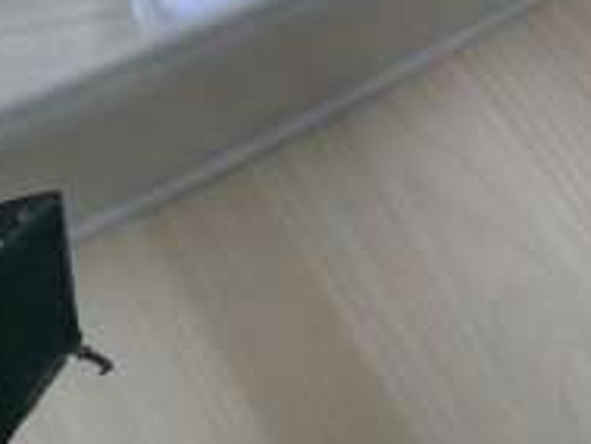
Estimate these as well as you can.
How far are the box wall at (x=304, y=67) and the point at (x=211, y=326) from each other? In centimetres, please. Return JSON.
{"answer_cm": 10.0}
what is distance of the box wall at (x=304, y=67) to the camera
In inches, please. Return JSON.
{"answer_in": 8.5}
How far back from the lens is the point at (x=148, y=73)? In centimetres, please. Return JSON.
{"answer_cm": 16.6}
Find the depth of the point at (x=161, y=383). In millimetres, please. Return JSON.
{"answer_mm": 246}
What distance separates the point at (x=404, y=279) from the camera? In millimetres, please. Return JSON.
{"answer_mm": 259}
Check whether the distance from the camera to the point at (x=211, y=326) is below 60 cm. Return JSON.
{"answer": true}
